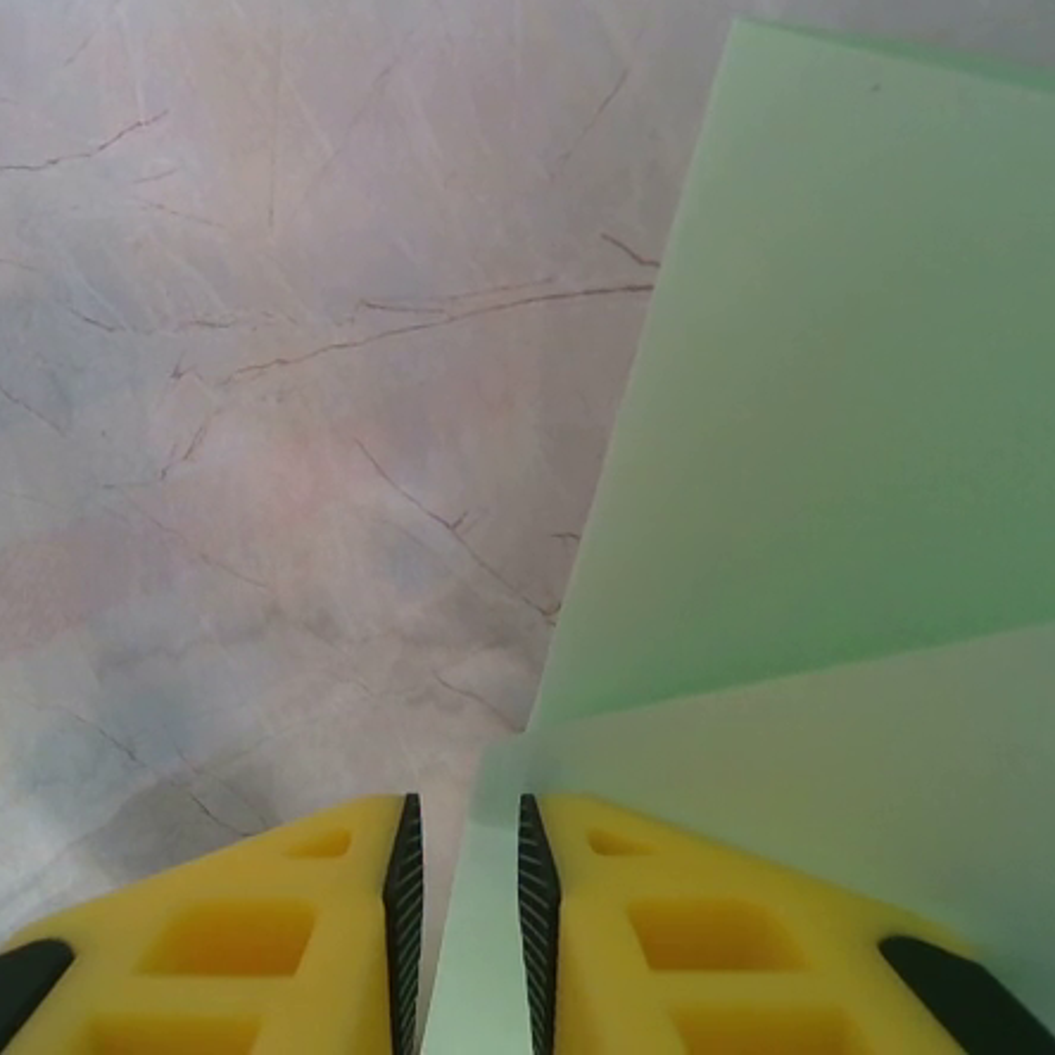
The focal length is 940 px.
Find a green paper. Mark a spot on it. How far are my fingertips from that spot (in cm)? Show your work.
Where the fingertips would meet: pixel (469, 840), depth ≈ 9.3 cm
Green paper: pixel (923, 412), depth ≈ 6.7 cm
Ahead = object depth - fingertip depth = 6.7 - 9.3 = -2.6 cm
Right of the fingertips ≈ 3.2 cm
Down from the fingertips ≈ -4.1 cm
Straight-line distance = √(ahead² + right² + down²) = √((-2.6)² + 3.2² + (-4.1)²) = 5.8 cm
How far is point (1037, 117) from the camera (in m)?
0.06
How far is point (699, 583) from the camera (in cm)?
8.4
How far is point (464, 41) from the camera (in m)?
0.09
